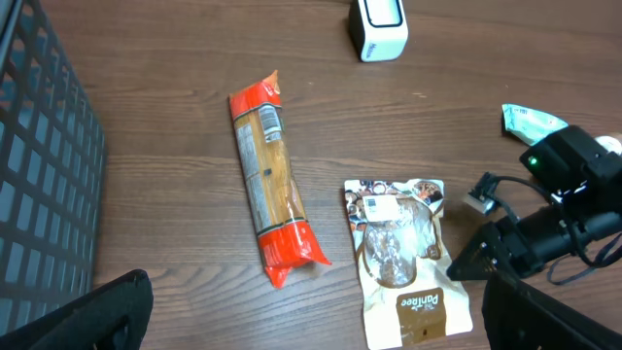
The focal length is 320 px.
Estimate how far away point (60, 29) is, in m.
0.52
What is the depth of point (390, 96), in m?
0.59
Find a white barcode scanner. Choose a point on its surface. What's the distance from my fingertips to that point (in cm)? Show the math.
Where the fingertips would meet: pixel (309, 287), depth ≈ 9.5 cm
White barcode scanner: pixel (379, 28), depth ≈ 56.4 cm
Forward = object depth - fingertip depth = 56.4 - 9.5 = 46.9 cm
Right of the fingertips ≈ 12.2 cm
Down from the fingertips ≈ -29.8 cm
Distance = √(forward² + right² + down²) = √(46.9² + 12.2² + (-29.8)²) = 56.9 cm
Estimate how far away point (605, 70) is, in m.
0.74
